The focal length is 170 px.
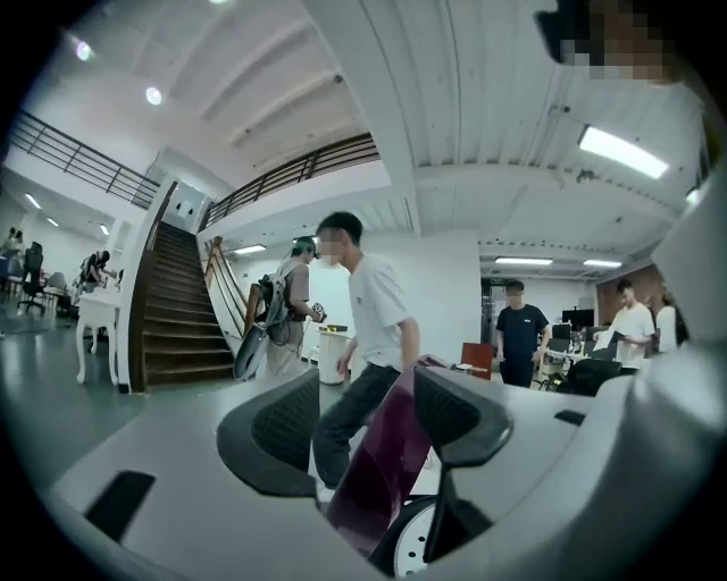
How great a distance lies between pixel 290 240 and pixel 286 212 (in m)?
1.492

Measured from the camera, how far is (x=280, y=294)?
1125mm

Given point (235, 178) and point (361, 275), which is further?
point (235, 178)

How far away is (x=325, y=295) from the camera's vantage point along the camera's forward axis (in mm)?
3130

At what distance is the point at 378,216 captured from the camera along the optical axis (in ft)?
8.528

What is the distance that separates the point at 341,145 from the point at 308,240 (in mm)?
2115

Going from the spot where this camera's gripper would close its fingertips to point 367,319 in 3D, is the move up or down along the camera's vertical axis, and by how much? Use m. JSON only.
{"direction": "down", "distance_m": 0.077}

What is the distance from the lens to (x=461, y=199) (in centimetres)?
191.5

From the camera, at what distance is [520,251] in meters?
2.731

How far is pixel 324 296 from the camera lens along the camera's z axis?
313.5 centimetres

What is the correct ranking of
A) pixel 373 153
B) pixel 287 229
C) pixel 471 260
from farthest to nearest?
pixel 287 229, pixel 471 260, pixel 373 153

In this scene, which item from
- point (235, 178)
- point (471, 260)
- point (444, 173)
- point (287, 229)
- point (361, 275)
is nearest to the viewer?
point (361, 275)

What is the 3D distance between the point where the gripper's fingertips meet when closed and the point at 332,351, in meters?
2.258

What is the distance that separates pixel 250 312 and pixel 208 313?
1.028 metres

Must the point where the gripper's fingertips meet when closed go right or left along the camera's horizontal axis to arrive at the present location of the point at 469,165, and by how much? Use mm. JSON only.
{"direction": "right", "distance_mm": 1038}

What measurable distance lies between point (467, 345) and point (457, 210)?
6.359ft

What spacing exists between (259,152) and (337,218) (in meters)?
6.776

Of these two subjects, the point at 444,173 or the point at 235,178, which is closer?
the point at 444,173

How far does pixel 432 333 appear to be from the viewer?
2.430m

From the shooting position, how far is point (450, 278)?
2475 millimetres

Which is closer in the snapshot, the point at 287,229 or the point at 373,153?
the point at 373,153

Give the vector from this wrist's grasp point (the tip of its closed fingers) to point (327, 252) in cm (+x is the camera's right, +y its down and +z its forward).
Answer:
(-18.5, -21.2, 63.1)

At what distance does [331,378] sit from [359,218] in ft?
8.117

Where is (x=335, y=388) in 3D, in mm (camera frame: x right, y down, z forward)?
(-417, 1322, 2036)

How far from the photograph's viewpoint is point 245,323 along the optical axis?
6.330 ft

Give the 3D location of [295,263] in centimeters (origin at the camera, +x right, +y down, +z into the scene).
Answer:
(-53.9, -18.4, 122.8)

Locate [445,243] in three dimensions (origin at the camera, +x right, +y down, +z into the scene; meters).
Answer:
(1.266, -0.725, 2.581)
